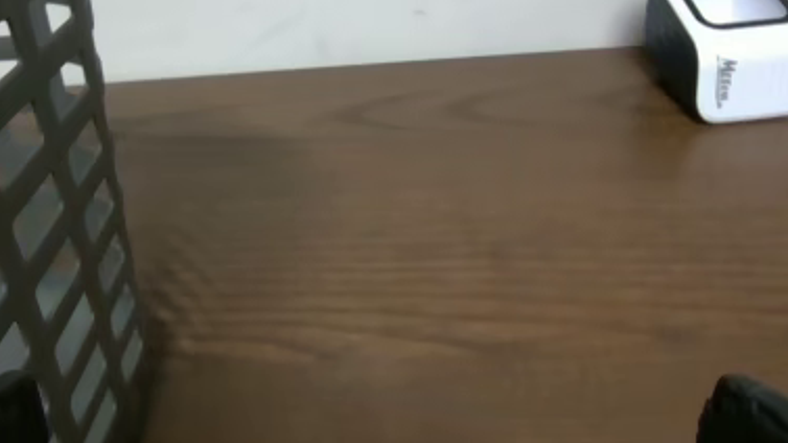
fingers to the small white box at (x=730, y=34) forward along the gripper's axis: 14.5 inches
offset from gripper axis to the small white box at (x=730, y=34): 9.4 inches right; 1.6 inches down
